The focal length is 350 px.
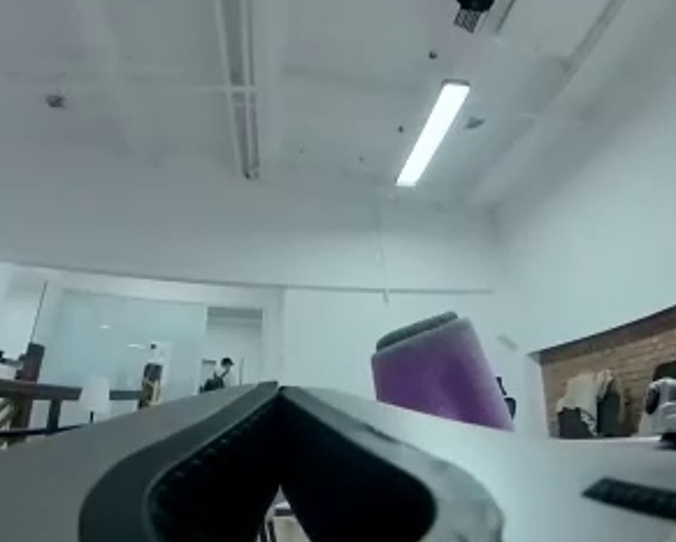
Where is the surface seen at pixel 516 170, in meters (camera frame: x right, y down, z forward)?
(1.957, -1.009, 3.557)

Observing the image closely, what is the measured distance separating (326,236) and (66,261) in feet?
9.242

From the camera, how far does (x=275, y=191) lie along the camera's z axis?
3.703 m

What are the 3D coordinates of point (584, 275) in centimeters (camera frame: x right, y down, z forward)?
(215.1, 10.7, 286.0)

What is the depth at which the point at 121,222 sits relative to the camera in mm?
3266

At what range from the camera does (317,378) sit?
3.400 m

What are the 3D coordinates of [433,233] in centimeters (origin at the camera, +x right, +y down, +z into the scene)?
(107.1, -39.7, 391.8)

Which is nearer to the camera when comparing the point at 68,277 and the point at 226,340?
the point at 68,277

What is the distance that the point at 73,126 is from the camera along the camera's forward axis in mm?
2905

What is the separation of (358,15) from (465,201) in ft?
8.652

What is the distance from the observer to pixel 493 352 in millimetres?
3632

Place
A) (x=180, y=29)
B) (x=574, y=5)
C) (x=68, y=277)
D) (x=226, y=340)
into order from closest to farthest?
(x=574, y=5)
(x=180, y=29)
(x=68, y=277)
(x=226, y=340)

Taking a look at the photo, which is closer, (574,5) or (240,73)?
(574,5)

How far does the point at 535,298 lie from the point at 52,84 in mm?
5234

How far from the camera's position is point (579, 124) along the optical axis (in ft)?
8.847

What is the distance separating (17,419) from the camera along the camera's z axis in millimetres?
2605

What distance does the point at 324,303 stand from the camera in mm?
3538

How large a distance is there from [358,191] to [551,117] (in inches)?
81.90

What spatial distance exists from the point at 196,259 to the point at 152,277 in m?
0.495

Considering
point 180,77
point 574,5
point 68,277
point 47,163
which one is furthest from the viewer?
point 68,277

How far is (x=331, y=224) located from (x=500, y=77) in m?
2.142

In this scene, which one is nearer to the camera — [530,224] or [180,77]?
[180,77]

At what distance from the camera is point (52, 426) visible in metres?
1.405
